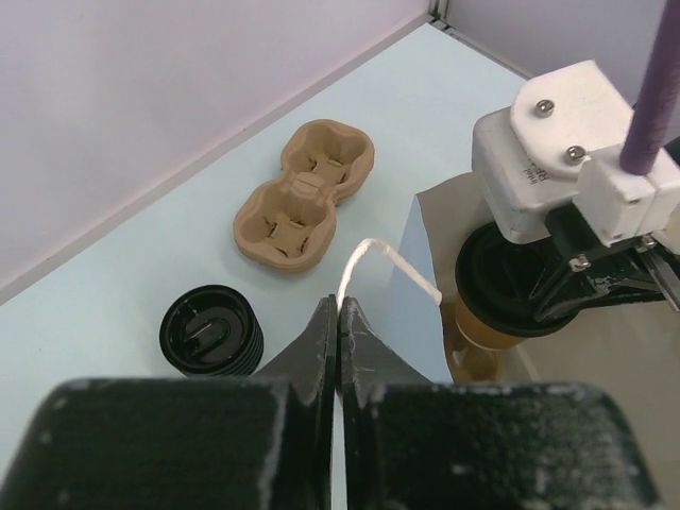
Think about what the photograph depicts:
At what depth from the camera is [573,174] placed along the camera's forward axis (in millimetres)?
122

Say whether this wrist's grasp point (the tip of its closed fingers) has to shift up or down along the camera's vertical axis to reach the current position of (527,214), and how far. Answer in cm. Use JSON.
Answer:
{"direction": "up", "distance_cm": 3.1}

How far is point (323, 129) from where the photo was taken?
0.535 m

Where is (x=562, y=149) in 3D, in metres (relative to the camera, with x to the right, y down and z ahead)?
(0.067, -0.033, 0.126)

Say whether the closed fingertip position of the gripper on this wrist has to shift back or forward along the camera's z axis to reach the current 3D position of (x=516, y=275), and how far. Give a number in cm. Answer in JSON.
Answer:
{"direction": "forward", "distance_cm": 14.4}

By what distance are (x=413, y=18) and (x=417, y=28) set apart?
0.030 metres

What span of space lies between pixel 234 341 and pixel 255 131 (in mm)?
352

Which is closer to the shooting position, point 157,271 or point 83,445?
point 83,445

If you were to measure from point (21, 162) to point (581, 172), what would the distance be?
515mm

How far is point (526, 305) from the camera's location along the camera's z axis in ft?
0.925

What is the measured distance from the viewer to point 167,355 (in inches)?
14.93

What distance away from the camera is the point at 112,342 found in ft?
1.523

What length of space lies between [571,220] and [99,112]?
1.622ft

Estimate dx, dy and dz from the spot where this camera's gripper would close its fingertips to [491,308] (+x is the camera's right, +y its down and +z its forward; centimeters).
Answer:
(10.5, 1.8, 14.1)

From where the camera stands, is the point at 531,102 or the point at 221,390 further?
the point at 531,102

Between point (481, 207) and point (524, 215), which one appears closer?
point (524, 215)

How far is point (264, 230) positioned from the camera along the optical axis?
0.492 metres

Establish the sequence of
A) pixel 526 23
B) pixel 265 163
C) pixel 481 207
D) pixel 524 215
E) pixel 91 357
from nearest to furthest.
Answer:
pixel 524 215 → pixel 481 207 → pixel 91 357 → pixel 265 163 → pixel 526 23

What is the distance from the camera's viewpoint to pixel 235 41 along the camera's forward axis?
20.54 inches

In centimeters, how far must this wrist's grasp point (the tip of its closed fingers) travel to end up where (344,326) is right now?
3.8

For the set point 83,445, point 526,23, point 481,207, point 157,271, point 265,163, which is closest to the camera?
point 83,445

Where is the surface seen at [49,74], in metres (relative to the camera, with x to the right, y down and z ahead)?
(-0.283, -0.176, 0.395)

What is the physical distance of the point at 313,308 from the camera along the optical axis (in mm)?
484

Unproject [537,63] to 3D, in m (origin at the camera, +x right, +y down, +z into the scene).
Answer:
(0.339, -0.342, 0.721)

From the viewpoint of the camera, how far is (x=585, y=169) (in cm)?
11.3

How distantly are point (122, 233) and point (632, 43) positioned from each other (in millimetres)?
767

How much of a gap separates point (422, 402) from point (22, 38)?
484 mm
